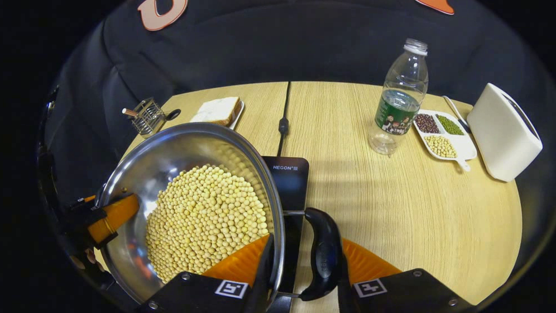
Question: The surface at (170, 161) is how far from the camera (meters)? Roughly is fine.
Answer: Approx. 0.23 meters

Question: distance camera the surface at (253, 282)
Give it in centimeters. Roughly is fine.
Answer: Approx. 8 centimeters

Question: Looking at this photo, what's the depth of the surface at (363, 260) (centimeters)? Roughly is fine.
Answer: Approx. 9 centimeters

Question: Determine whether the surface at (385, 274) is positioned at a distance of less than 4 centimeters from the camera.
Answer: Nope

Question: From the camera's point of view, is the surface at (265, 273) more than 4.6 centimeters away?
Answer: Yep

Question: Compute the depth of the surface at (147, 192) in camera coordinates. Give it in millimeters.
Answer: Approx. 225 millimeters

